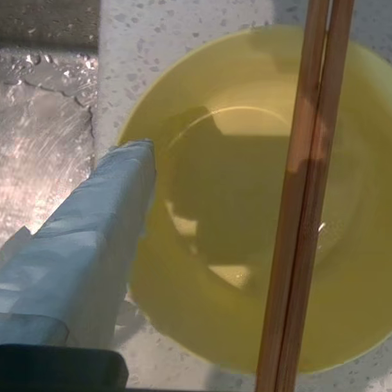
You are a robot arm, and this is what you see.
Query: Tell me which of point (x=226, y=280) and point (x=368, y=85) is more distant from the lens.
Result: Point (x=226, y=280)
Query: Where along the depth axis is the bowl located at (x=391, y=223), counting from the camera, in m?
Result: Approx. 0.165 meters
Query: From this vantage point, how far off is point (x=318, y=314), in m?
Result: Approx. 0.166 meters
